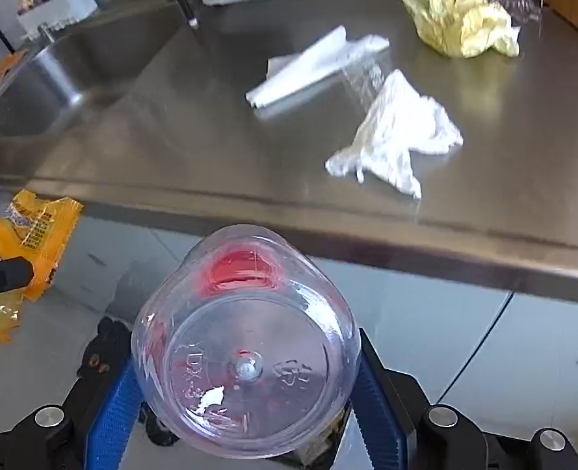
From the camera, how far is pixel (484, 80)?
1: 322 mm 2: 502 mm
1: 322 mm
What's the spatial distance between pixel (20, 41) and pixel (536, 146)?
1: 1371 mm 2: 2400 mm 3: 4202 mm 4: 783 mm
1: 1371 mm
Say which is nearer to the lens: pixel (20, 41) or pixel (344, 331).
1: pixel (344, 331) 2: pixel (20, 41)
1: pixel (344, 331)
What's the as-the-crow-flies distance from pixel (323, 292) to pixel (344, 331)?
10 mm.
the depth at pixel (322, 142)?
1: 322 mm 2: 1138 mm 3: 605 mm
1: 322 mm
